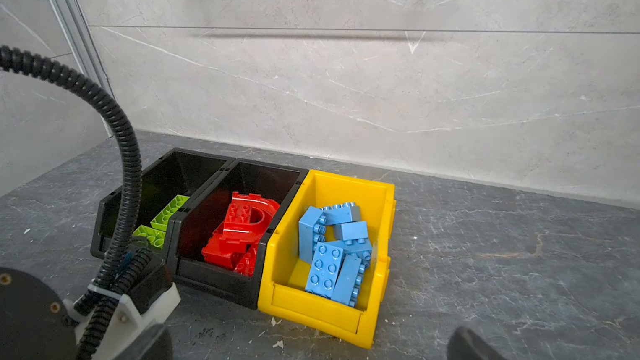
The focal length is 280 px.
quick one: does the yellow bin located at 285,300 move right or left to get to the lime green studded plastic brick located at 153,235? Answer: left
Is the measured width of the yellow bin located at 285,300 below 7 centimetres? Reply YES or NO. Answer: NO
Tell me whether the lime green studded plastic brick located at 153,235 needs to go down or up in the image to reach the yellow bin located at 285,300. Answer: down
